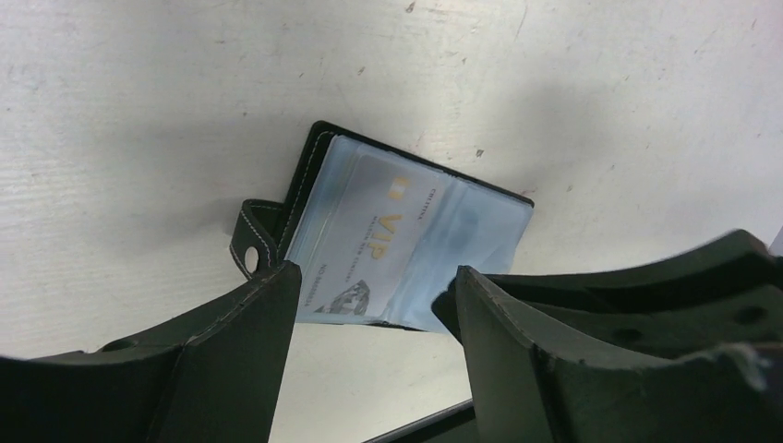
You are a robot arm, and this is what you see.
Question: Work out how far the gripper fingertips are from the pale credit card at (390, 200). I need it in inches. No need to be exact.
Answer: 2

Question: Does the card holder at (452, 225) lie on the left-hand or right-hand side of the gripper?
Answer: right

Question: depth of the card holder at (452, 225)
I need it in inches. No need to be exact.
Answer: 9

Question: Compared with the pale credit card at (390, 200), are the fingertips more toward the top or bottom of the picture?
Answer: bottom

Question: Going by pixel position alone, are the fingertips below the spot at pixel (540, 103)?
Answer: yes

